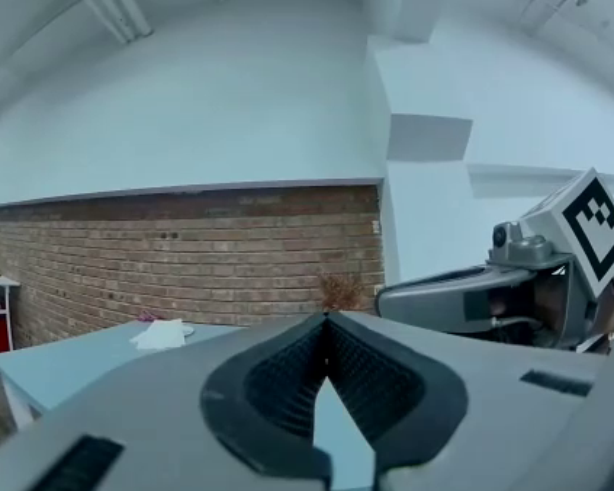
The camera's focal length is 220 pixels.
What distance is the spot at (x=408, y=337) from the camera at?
8.1 centimeters, roughly.
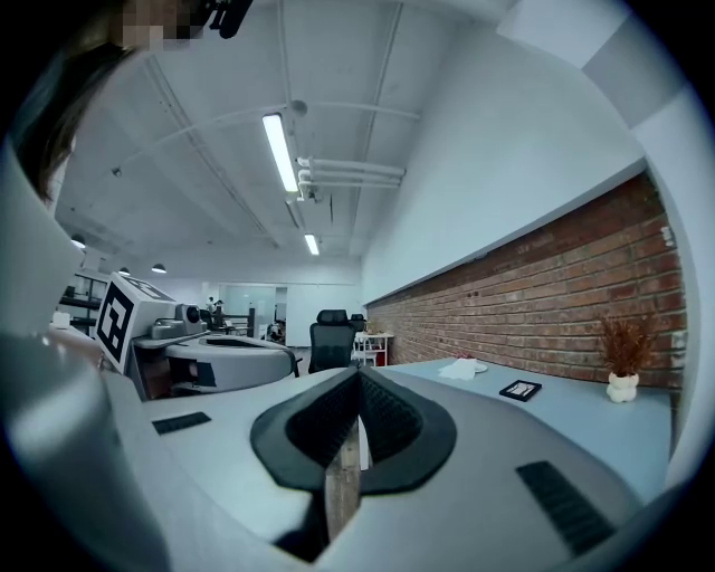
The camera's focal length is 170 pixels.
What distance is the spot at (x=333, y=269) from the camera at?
548.4 centimeters, roughly.
